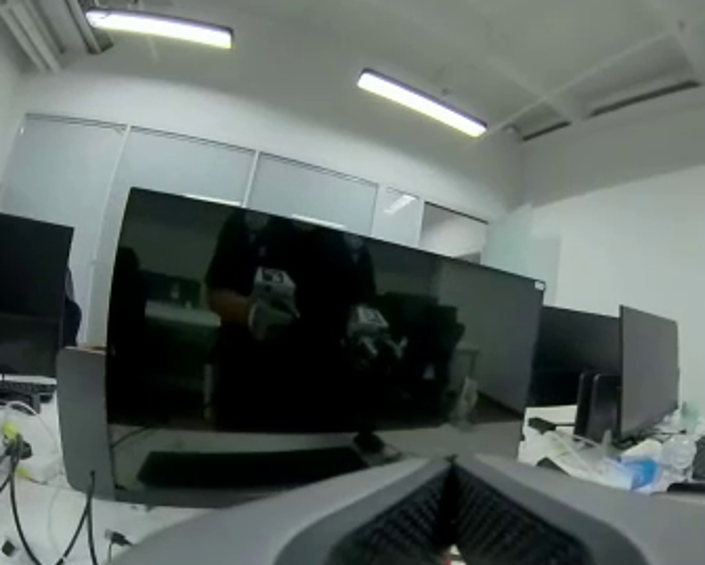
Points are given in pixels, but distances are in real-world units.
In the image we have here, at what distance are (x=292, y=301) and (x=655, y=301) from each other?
8.719 ft

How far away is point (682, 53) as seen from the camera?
1.388 m

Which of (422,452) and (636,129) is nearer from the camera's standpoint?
(422,452)

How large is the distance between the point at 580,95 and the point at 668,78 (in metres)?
0.936

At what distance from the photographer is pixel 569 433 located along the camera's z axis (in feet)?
2.573

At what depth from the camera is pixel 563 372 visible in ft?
3.088

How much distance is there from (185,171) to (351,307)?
2.931 meters

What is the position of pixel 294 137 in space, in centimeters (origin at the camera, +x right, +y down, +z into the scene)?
(-58.3, -136.3, 295.7)

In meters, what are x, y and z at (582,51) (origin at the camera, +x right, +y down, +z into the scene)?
(1.870, -2.142, 1.978)

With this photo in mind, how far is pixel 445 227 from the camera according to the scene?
3.473 meters

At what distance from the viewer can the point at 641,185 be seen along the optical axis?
6.349 feet

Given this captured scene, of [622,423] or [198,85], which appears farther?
[198,85]

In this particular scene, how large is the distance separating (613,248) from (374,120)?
8.739 ft

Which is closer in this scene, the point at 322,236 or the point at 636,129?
the point at 322,236

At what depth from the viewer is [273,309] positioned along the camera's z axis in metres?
0.366

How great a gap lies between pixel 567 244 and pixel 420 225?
1539 mm

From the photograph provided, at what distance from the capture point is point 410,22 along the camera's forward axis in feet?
7.850

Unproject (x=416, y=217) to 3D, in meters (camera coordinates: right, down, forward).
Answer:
(0.651, -0.692, 3.245)

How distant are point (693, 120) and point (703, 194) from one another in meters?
0.738

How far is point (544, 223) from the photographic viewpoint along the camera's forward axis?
2.993 m

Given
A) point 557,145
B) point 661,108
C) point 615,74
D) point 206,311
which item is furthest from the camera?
point 557,145

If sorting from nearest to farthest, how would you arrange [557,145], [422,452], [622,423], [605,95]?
[422,452]
[622,423]
[605,95]
[557,145]

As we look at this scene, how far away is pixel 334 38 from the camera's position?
283.2 cm
